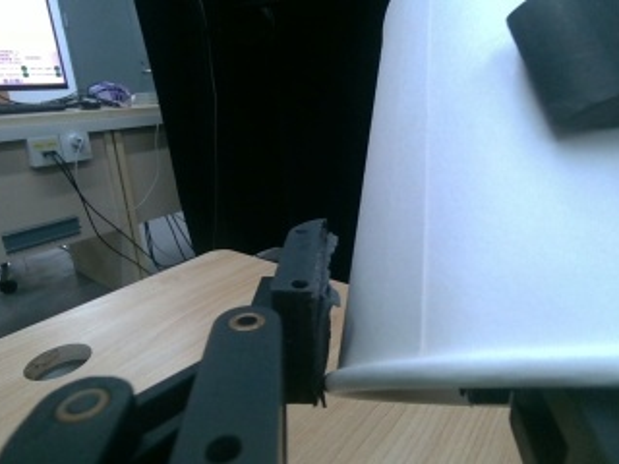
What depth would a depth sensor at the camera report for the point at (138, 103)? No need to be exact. 5 feet
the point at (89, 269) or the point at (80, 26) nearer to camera The point at (89, 269)
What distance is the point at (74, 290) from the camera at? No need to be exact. 6 feet
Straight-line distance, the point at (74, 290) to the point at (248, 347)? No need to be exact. 6 feet
